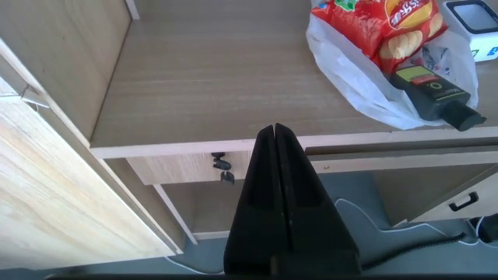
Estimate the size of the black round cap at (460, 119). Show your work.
True size ≈ 3.4 cm
Edges: (455, 128), (469, 107)
Size in pixels = √((469 − 455)² + (128 − 107)²) = 25 px
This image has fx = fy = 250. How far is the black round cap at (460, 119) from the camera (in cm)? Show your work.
Depth = focal length × true size / size in pixels = 250 × 3.4 / 25 = 34.0 cm
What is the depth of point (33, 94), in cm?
25.6
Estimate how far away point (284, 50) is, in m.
0.48
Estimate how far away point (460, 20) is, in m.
0.46
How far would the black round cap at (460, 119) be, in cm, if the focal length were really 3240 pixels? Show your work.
Depth = focal length × true size / size in pixels = 3240 × 3.4 / 25 = 440.6 cm
